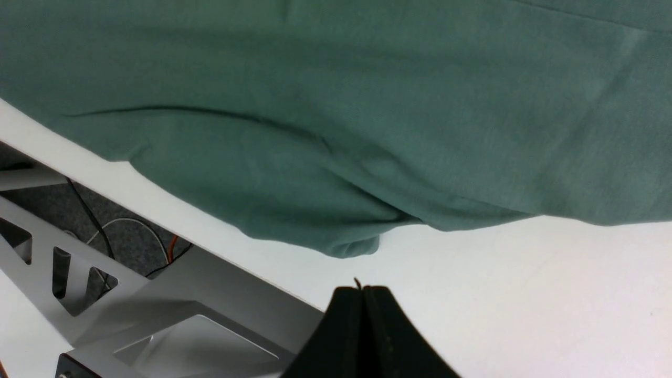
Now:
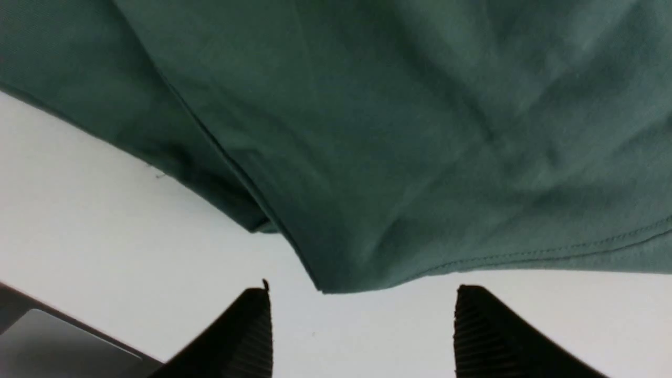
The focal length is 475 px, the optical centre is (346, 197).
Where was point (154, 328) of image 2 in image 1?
[245, 251]
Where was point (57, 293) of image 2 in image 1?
[184, 230]
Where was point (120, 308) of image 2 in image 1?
[222, 237]
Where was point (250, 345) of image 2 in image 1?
on the gripper
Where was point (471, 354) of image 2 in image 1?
on the gripper
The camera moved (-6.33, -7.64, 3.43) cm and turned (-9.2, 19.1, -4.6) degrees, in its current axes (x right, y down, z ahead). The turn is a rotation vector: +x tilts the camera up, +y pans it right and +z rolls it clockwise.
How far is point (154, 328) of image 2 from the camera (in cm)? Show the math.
Same point in image 1: (245, 251)
Lens distortion: small
With the camera's turn undone = (245, 251) rotated by (9.2, -19.1, 4.6) degrees = (59, 160)
Disparity in y = 160 - 328 = -168 px
Pixels from centre = 160 - 197 = -37 px
Depth = (focal length × move down - pixels from centre × move ahead) / disparity = (475 × (-7.64) - (-37) × 3.43) / (-168) = (-3629 - (-126.91)) / (-168) = -3502.09 / (-168) = 20.8 cm
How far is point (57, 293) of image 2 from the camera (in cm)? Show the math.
Same point in image 1: (184, 230)
Lens distortion: small
With the camera's turn undone = (184, 230) rotated by (9.2, -19.1, 4.6) degrees = (-25, 129)
Disparity in y = 129 - 293 = -164 px
Pixels from centre = 129 - 197 = -68 px
Depth = (focal length × move down - pixels from centre × move ahead) / disparity = (475 × (-7.64) - (-68) × 3.43) / (-164) = (-3629 - (-233.24)) / (-164) = -3395.76 / (-164) = 20.7 cm
